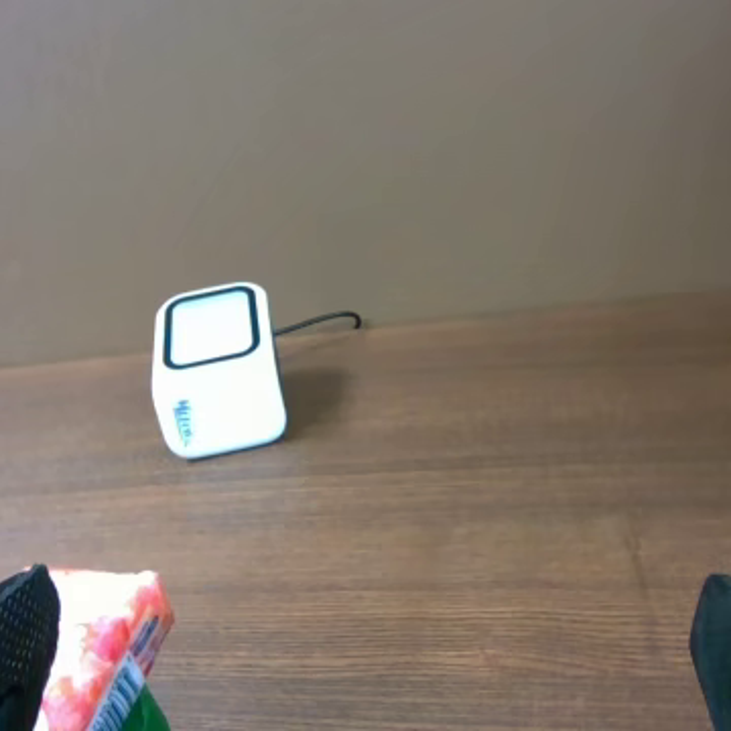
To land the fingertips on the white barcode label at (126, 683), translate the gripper 0.073 meters to the left, 0.095 meters down and 0.064 meters forward.
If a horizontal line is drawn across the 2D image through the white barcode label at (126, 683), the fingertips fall above it.
